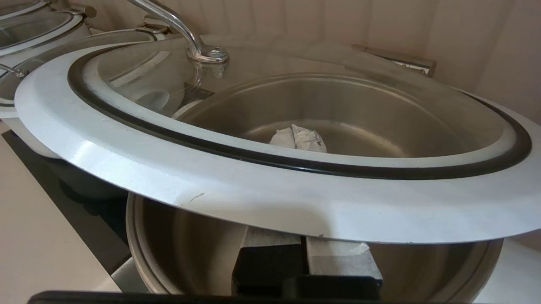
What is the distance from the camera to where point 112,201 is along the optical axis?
403 mm

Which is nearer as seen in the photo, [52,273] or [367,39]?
[52,273]

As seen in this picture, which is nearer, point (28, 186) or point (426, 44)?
point (426, 44)

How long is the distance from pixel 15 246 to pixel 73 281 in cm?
11.9

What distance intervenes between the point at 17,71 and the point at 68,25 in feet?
1.157

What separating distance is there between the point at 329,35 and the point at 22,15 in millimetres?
1020

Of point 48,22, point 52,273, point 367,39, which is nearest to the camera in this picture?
point 52,273

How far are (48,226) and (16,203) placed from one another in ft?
0.306

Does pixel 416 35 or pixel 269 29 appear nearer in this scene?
pixel 416 35

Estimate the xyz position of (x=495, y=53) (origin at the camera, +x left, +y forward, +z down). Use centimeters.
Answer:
(-25.5, 30.6, -11.3)

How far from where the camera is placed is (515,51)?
0.967 feet

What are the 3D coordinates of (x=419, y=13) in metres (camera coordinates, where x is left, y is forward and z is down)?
(-0.180, 0.330, -0.170)

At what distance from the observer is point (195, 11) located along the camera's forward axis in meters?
0.584

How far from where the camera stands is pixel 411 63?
0.344 metres

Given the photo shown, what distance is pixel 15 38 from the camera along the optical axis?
746 millimetres

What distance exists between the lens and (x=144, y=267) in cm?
18.7

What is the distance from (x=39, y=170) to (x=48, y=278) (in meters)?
0.236

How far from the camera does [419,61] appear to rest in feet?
1.129

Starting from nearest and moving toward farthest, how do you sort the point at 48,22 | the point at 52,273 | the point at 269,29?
the point at 52,273 → the point at 269,29 → the point at 48,22

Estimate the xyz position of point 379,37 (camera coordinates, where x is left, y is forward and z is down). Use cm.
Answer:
(-15.0, 37.6, -16.0)

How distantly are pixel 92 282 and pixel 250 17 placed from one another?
0.472 meters

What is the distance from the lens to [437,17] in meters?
0.320

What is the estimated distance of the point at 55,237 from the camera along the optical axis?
363 mm
